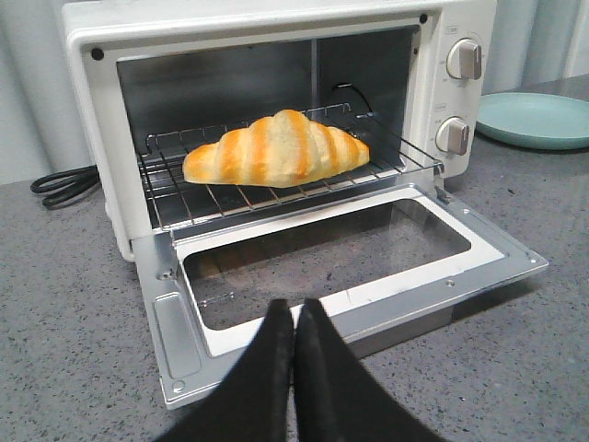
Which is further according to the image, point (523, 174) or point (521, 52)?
point (521, 52)

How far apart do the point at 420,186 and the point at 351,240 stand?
8.6 centimetres

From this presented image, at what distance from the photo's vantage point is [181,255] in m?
0.361

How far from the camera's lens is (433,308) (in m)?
0.306

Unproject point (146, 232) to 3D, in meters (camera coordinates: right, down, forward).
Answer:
(-0.122, 0.024, 0.374)

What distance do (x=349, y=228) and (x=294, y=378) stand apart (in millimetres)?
361

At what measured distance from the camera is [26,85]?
0.541 m

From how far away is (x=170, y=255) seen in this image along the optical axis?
357mm

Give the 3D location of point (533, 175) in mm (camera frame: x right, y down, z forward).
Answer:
(277, -32, 532)

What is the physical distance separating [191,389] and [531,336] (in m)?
0.235

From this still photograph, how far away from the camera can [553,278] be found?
375 millimetres

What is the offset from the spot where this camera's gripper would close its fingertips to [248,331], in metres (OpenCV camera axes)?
(-0.029, 0.050, 0.178)

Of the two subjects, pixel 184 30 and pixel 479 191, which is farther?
pixel 479 191

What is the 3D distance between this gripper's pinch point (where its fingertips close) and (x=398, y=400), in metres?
0.202

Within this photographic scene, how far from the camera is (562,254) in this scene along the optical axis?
40.3 centimetres

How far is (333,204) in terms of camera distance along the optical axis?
422mm

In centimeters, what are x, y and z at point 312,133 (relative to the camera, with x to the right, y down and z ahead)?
(1.4, -5.5, 36.0)

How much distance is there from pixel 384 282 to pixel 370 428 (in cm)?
27.3

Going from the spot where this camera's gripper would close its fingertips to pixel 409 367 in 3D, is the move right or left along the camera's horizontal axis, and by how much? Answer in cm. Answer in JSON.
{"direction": "right", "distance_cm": 7.6}

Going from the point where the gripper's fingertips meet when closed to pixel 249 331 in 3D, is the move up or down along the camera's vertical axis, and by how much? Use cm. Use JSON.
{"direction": "down", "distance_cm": 5.0}

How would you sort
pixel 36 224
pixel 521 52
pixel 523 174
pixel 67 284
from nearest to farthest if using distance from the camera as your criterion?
1. pixel 67 284
2. pixel 36 224
3. pixel 523 174
4. pixel 521 52

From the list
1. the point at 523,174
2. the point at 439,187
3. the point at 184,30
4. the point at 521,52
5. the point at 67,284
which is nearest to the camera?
the point at 184,30

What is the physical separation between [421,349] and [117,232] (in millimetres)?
243

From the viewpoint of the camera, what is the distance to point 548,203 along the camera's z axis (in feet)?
1.570

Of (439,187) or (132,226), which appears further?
(439,187)

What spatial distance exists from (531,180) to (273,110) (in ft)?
1.062

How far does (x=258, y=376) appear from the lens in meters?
0.077
